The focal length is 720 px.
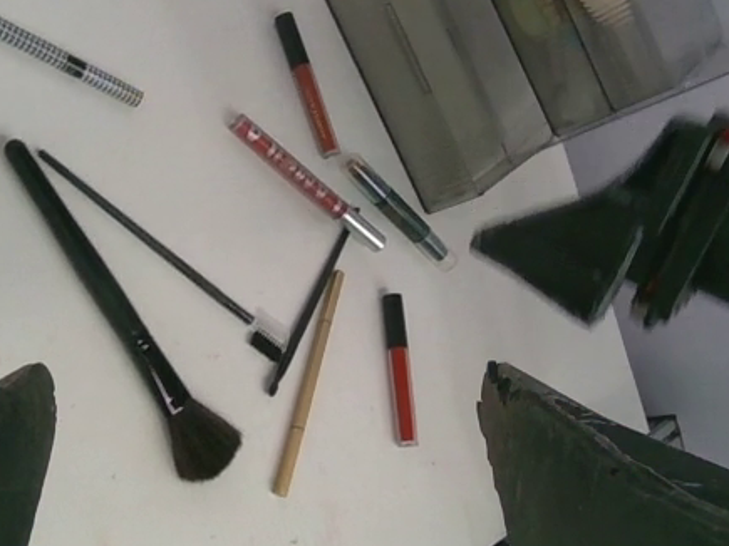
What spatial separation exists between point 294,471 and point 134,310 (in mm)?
136

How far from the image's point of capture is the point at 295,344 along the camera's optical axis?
1.412ft

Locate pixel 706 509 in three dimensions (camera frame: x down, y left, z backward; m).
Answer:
(0.025, -0.035, -0.078)

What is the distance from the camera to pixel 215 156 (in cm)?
42.5

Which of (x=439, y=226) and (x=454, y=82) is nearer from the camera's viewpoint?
(x=439, y=226)

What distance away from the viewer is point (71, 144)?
35.2cm

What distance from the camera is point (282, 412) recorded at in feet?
1.36

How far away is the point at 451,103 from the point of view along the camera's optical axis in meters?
0.63

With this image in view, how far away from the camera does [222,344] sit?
0.39 m

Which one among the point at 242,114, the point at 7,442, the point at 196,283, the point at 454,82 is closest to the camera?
the point at 7,442

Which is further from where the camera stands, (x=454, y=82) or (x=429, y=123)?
(x=454, y=82)

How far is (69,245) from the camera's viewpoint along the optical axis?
1.080 ft

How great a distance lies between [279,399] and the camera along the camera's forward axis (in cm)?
41.4

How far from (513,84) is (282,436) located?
396 mm

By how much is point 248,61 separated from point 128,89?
11.1 cm

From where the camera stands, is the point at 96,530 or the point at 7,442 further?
the point at 96,530

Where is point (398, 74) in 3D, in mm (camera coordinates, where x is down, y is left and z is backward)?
(-154, -24, -569)

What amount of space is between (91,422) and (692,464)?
285 millimetres

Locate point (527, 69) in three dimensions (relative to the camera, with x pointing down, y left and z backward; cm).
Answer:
(-17.4, -13.6, -64.2)

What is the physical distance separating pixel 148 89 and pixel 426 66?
28.6 cm

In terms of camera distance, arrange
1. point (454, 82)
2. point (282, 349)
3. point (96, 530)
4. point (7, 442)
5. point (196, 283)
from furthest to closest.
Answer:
1. point (454, 82)
2. point (282, 349)
3. point (196, 283)
4. point (96, 530)
5. point (7, 442)

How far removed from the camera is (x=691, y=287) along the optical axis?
13.75 inches

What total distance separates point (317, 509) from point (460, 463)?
149 mm
